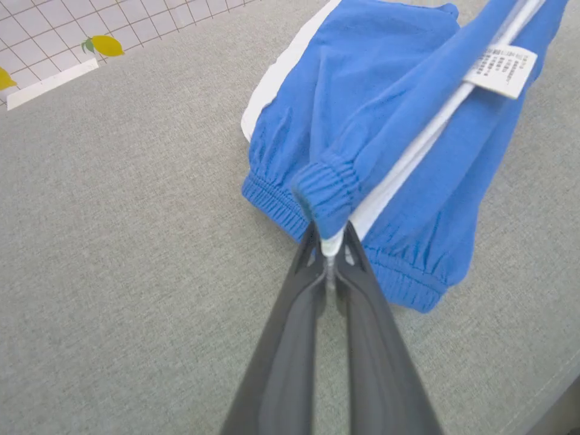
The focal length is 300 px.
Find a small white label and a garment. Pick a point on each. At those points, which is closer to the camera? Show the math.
Small white label: at (501, 70), depth ≈ 11.9 cm
Garment: at (375, 76), depth ≈ 25.4 cm
Depths: 11.9 < 25.4
Closer to the camera: small white label
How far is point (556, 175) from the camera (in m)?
0.229
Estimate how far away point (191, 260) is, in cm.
19.8
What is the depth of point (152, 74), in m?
0.301
